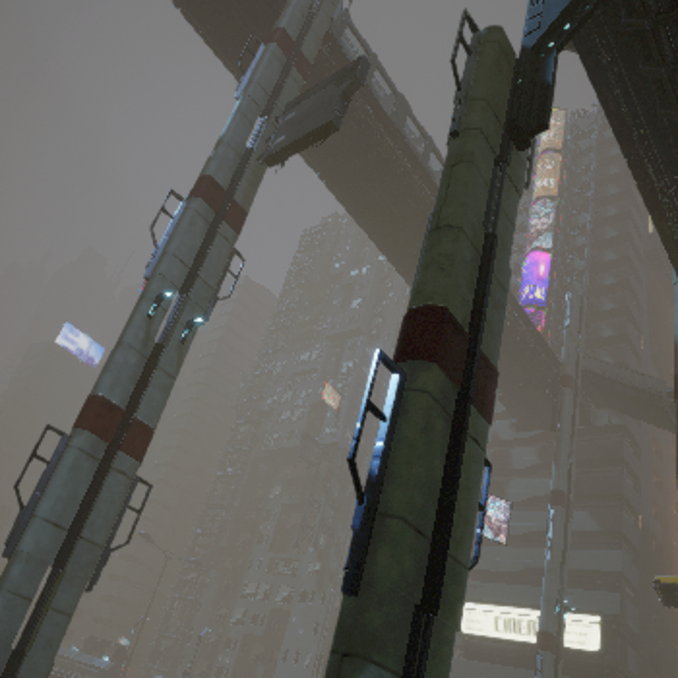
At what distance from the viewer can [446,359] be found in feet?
32.6

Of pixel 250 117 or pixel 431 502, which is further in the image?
pixel 250 117

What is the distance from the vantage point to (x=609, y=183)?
70144 millimetres

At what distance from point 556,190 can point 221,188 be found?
58884 mm

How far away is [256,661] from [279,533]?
46.5ft

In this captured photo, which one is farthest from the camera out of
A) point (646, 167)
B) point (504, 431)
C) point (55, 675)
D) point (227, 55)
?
point (504, 431)

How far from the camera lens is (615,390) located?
4637cm

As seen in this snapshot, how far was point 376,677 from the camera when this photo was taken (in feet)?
23.8

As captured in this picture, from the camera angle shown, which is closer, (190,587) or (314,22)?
(314,22)

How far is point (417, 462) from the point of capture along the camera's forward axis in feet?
28.8

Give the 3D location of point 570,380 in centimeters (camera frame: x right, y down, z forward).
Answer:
(1610, 320, 4585)

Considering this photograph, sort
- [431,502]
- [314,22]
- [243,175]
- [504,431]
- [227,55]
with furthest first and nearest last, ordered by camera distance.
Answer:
1. [504,431]
2. [227,55]
3. [314,22]
4. [243,175]
5. [431,502]

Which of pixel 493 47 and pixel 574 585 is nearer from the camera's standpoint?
pixel 493 47

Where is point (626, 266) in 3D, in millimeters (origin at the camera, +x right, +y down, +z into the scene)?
(26629, -6443, 62520)

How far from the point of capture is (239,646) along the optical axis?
2480 inches

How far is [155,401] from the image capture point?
17828 millimetres

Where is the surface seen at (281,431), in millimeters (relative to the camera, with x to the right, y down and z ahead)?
(-7341, 11635, 75675)

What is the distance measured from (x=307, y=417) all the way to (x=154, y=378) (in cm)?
5708

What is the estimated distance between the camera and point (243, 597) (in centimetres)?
6701

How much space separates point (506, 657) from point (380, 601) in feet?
149

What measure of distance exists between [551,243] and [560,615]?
4267cm

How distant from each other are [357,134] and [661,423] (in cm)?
2998

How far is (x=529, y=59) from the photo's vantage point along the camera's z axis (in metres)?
14.2
